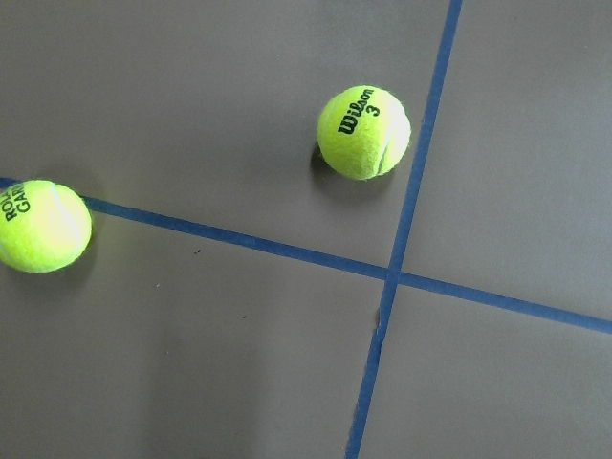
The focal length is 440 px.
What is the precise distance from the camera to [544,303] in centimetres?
36.2

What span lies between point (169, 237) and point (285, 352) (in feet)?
0.436

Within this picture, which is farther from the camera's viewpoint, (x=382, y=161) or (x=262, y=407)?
(x=262, y=407)

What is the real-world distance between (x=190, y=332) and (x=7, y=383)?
152 mm

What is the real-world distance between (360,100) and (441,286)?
6.45 inches

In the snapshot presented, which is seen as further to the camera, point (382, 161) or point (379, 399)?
point (379, 399)

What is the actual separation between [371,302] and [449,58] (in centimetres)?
21.5

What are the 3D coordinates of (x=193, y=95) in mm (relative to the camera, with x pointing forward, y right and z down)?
(369, -95, -111)

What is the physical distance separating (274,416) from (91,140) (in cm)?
27.2

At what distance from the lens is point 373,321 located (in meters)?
0.360

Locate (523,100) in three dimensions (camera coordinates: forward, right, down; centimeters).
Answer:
(37.2, 18.2, -10.7)

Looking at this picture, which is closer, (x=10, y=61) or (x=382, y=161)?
(x=382, y=161)

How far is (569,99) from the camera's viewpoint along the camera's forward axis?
37.2cm

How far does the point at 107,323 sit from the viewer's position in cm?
35.7

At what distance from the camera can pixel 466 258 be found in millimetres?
364

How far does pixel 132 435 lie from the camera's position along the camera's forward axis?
13.86 inches

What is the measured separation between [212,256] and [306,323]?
9.4 centimetres

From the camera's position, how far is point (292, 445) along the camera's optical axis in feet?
1.159

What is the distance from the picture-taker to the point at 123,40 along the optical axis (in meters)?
0.371

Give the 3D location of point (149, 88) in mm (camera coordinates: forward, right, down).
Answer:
(369, -132, -117)

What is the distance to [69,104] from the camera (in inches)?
14.48
